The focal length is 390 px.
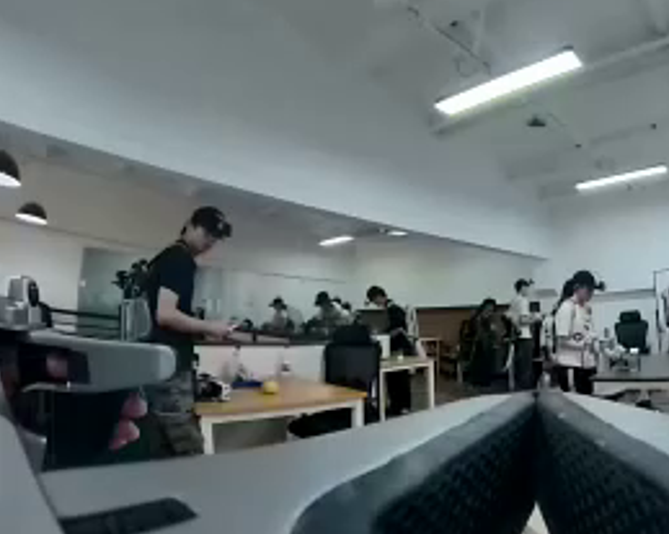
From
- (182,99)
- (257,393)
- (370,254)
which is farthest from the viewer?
(370,254)

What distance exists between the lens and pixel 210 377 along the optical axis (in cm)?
234.8

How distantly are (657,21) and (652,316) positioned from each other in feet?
14.204

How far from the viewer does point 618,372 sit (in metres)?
2.279

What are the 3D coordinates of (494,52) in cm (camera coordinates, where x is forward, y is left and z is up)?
(321.5, -138.1, 208.9)

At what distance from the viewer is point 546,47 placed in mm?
2928

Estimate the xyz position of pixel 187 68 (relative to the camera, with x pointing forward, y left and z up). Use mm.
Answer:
(3173, 1296, 1503)

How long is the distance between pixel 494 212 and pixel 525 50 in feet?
8.817

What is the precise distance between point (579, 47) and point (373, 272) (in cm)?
536.9

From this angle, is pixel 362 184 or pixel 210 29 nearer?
pixel 210 29

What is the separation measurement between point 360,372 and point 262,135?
2169 mm

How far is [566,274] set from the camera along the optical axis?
5715 millimetres

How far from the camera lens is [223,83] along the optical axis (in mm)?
3351

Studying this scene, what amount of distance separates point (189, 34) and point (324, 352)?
9.387 feet

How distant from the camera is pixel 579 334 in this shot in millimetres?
2547

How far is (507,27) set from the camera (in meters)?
2.860

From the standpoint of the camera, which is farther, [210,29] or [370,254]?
[370,254]

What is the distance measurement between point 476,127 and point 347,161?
191.1 cm

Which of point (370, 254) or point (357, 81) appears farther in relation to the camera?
point (370, 254)

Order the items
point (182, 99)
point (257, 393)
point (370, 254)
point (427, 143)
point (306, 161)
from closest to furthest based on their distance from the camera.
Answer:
point (257, 393) < point (182, 99) < point (306, 161) < point (427, 143) < point (370, 254)

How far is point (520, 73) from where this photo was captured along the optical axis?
2.294 m

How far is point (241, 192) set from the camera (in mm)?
3556

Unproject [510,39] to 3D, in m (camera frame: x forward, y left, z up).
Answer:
(2.999, -1.453, 2.134)
